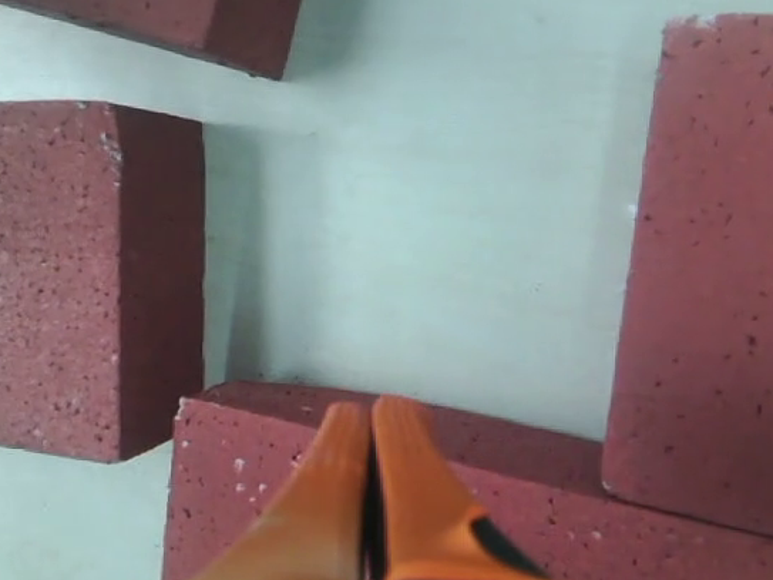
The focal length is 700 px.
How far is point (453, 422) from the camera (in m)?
0.224
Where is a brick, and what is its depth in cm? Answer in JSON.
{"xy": [64, 204], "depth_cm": 23.1}
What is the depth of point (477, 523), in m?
0.080
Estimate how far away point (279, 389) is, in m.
0.241
